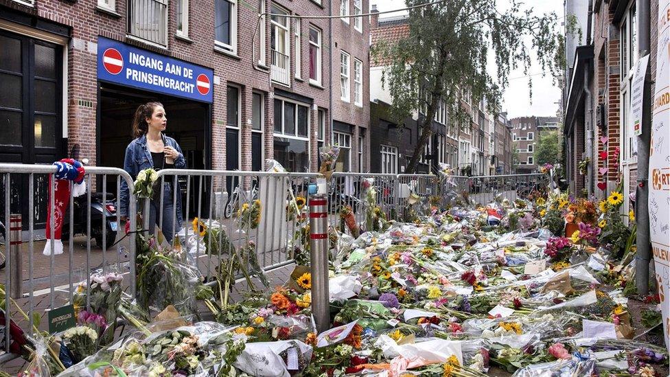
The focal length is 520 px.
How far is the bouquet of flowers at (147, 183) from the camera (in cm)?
394.7
